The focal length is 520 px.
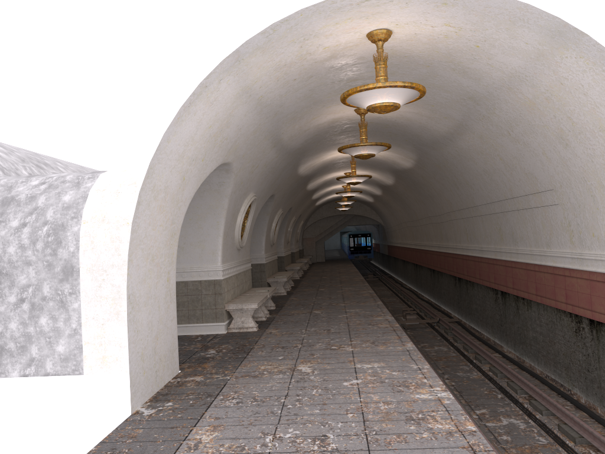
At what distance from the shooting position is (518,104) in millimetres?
7120

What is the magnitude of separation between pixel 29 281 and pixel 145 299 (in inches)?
89.8

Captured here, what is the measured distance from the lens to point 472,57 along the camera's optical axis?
21.5ft

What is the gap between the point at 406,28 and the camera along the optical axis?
19.9 ft

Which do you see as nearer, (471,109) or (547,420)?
(547,420)

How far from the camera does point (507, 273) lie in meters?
10.8

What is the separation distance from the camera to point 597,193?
22.1 feet

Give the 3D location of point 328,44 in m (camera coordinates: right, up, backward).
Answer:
(0.31, 2.18, -6.26)

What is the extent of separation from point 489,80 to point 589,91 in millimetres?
1559

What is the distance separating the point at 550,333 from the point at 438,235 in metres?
8.71

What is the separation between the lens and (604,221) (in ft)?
22.2

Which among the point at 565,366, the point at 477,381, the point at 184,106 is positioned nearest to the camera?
the point at 184,106

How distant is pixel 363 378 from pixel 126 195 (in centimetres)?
396

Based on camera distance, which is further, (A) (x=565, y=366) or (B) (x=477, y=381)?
(B) (x=477, y=381)

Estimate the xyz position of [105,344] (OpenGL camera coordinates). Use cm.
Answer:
(-256, -153, -682)

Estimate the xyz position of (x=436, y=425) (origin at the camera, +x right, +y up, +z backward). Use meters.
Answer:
(1.13, -1.67, -4.39)

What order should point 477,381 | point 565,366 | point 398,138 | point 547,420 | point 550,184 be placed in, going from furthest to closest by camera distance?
point 398,138, point 477,381, point 565,366, point 550,184, point 547,420

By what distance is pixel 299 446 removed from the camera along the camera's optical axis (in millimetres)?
4112

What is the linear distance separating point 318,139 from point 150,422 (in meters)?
8.10

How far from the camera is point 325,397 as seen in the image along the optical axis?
17.5 ft

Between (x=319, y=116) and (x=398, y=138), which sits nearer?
(x=319, y=116)

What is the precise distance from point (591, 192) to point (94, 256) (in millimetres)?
6571

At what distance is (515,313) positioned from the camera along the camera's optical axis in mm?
10747
